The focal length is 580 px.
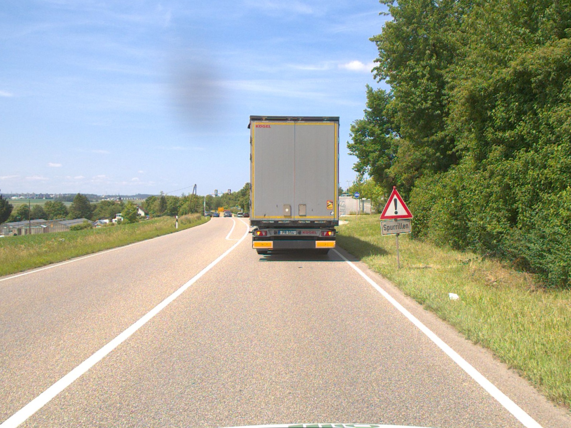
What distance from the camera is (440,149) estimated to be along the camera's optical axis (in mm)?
24441

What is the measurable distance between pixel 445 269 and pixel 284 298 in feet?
17.6

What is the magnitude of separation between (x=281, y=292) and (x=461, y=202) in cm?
852

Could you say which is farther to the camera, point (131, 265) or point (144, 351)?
point (131, 265)

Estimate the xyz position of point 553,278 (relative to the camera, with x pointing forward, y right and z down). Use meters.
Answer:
(11.70, 5.52, 1.27)

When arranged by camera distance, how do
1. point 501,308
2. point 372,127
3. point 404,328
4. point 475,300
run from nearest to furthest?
point 404,328 < point 501,308 < point 475,300 < point 372,127

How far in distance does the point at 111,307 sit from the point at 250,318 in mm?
2458

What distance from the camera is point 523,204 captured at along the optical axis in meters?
12.7

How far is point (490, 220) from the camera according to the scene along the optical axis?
48.5 ft

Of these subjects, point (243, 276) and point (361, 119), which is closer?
point (243, 276)

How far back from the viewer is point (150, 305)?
355 inches

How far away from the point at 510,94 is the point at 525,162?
207 centimetres

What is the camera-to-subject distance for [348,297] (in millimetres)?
9771

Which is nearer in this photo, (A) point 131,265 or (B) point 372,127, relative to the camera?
(A) point 131,265

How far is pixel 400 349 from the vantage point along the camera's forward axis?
6.21 m

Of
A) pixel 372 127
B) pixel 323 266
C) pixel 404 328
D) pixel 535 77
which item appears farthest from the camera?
pixel 372 127

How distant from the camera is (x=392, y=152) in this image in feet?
141

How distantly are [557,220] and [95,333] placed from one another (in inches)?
334

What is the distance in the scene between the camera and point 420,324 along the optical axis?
24.6ft

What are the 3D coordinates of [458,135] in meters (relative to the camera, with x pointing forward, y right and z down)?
(21.64, 6.54, -2.83)

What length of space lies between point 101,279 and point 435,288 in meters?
7.38

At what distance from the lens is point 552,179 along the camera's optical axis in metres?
11.9

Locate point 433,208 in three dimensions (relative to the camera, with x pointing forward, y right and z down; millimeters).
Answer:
(22307, 5771, -193)
